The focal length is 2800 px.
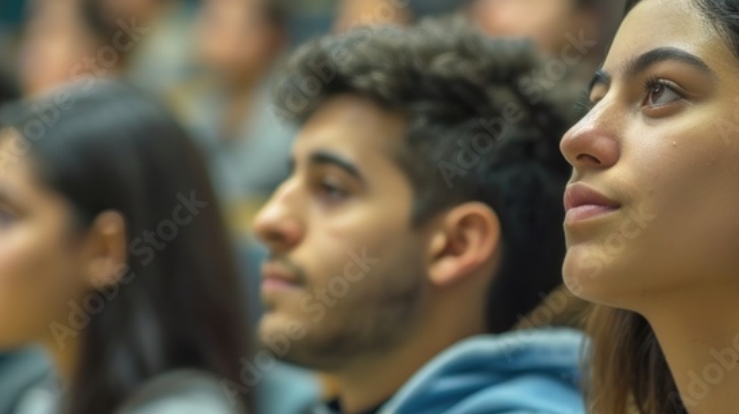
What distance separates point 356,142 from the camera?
11.1 feet

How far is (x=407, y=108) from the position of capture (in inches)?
135

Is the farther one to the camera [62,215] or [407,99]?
[62,215]

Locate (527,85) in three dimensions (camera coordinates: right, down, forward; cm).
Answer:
(19, -15, 345)

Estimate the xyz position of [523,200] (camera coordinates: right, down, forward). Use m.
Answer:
(0.19, -0.01, 3.37)

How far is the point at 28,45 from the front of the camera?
11.7 meters

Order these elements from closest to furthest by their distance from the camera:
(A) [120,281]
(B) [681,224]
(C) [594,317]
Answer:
(B) [681,224], (C) [594,317], (A) [120,281]

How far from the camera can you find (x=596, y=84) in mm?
2471

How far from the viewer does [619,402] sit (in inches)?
102

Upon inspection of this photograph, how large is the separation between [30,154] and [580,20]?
311cm

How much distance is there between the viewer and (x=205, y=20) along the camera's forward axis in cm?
1083

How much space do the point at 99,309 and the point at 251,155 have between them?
495cm

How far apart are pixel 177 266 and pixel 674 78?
1907mm

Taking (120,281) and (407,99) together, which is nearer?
(407,99)

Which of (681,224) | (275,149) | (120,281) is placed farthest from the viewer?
(275,149)

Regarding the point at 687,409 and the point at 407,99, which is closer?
the point at 687,409

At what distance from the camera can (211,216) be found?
4.15 m

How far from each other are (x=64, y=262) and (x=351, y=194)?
94cm

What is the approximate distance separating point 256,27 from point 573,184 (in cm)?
782

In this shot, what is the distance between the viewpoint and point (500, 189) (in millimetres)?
3366

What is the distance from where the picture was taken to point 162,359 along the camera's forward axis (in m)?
4.04

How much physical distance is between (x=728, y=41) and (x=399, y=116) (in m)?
1.18

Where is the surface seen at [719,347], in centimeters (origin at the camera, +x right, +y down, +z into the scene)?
(28, 11, 227)
